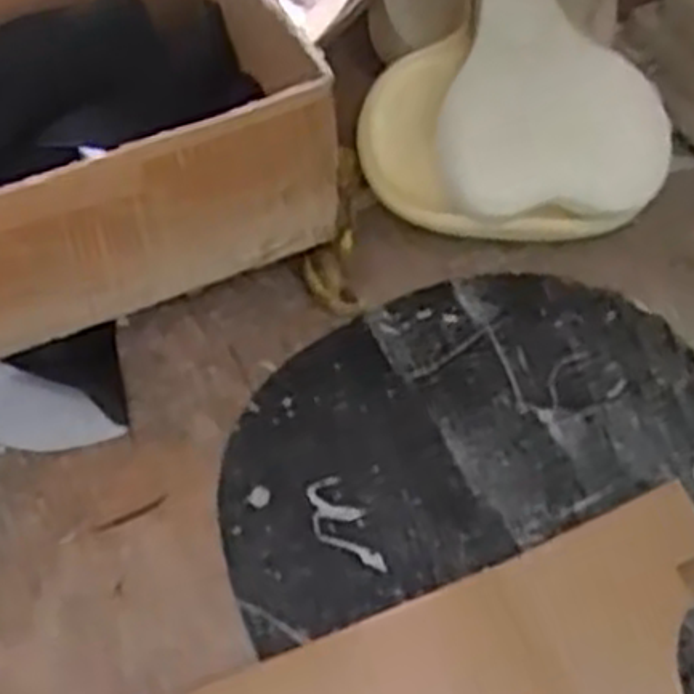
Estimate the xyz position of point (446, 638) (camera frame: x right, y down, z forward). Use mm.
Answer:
(54, 158, 647)

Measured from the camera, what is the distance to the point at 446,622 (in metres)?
0.652

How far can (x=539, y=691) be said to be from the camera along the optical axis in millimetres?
632

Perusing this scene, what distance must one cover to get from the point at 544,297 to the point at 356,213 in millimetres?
146

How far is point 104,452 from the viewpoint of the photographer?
0.716 meters

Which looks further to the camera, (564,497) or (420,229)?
(420,229)

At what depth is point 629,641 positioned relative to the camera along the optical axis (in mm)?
637

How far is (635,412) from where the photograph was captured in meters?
0.754

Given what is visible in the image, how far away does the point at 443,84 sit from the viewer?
31.43 inches

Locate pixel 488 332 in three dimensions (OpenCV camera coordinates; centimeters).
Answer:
(9.5, -1.0, 79.1)

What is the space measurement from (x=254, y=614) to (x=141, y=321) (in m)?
0.226

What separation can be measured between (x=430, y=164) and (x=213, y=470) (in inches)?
10.05

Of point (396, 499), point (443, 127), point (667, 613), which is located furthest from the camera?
point (443, 127)

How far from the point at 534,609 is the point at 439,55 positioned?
383 millimetres

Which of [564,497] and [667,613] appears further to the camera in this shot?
[564,497]

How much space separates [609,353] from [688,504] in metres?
0.132

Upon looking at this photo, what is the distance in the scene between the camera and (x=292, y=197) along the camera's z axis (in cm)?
74.5

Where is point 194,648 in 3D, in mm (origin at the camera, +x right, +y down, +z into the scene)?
(-85, 167, 655)

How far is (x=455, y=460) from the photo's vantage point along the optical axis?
730 millimetres

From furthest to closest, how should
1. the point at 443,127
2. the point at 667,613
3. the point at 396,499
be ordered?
the point at 443,127, the point at 396,499, the point at 667,613

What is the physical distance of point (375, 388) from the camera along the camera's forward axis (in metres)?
0.757

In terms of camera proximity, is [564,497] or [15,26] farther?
[15,26]

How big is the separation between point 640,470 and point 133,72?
16.14 inches
